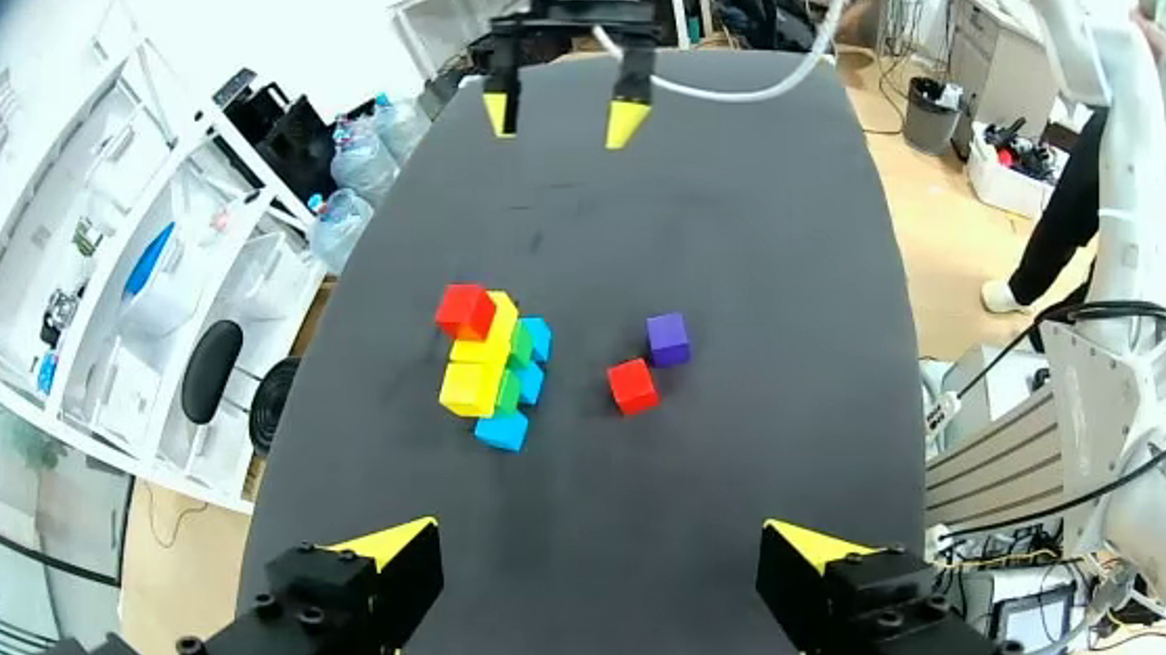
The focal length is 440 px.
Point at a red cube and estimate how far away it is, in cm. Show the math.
Position in the image: (631, 377)
Opposite edges: (624, 362), (641, 412)
Size in pixels = sqrt((641 - 624)^2 + (412 - 362)^2) = 53 px
Physical size ≈ 4.1 cm
Distance = focal length * physical size / size in pixels = 440 * 4.1 / 53 = 34.0 cm
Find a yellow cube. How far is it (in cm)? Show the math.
Position in the image: (467, 392)
Opposite edges: (442, 388), (499, 388)
Size in pixels = 499 - 442 = 57 px
Physical size ≈ 4.1 cm
Distance = focal length * physical size / size in pixels = 440 * 4.1 / 57 = 31.6 cm
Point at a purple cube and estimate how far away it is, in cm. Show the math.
Position in the image: (668, 335)
Opposite edges: (664, 314), (672, 365)
Size in pixels = sqrt((672 - 664)^2 + (365 - 314)^2) = 52 px
Physical size ≈ 4.3 cm
Distance = focal length * physical size / size in pixels = 440 * 4.3 / 52 = 36.4 cm
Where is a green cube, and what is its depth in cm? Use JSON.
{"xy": [520, 354], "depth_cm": 34.7}
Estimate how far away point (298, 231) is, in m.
1.574
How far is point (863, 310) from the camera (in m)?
0.347
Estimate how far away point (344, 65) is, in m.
1.755
